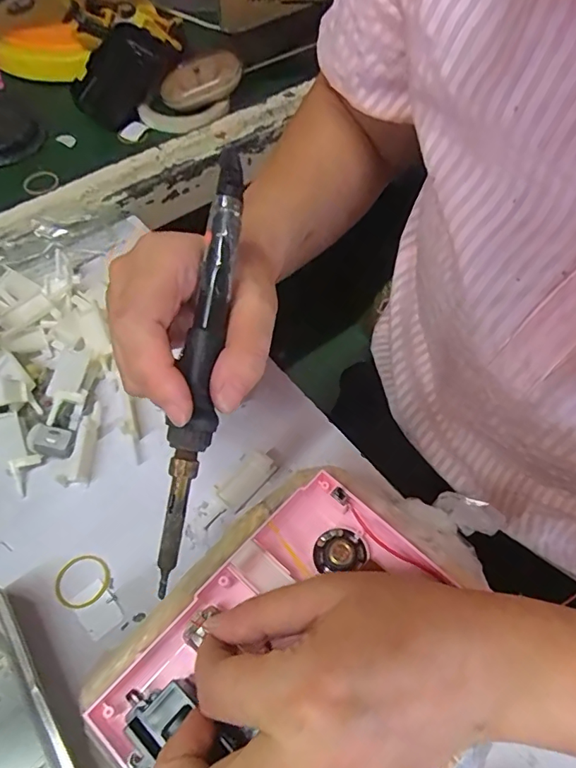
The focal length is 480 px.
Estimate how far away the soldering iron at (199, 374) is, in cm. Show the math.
Edges: (222, 151), (165, 594)
True size across the line of sight ~ 19.3 cm
Size in the image = sqrt((222 - 165)**2 + (594 - 151)**2) = 447 px
Distance = focal length * true size / size in the image = 480 * 19.3 / 447 = 20.7 cm
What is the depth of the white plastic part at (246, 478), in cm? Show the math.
Edges: (269, 455), (223, 503)
True size across the line of sight ~ 4.3 cm
Size in the image = sqrt((269 - 223)**2 + (503 - 455)**2) = 66 px
Distance = focal length * true size / size in the image = 480 * 4.3 / 66 = 31.3 cm
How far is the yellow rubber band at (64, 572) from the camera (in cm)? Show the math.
Edges: (54, 582), (111, 582)
True size across the line of sight ~ 3.4 cm
Size in the image = 111 - 54 = 57 px
Distance = focal length * true size / size in the image = 480 * 3.4 / 57 = 28.6 cm
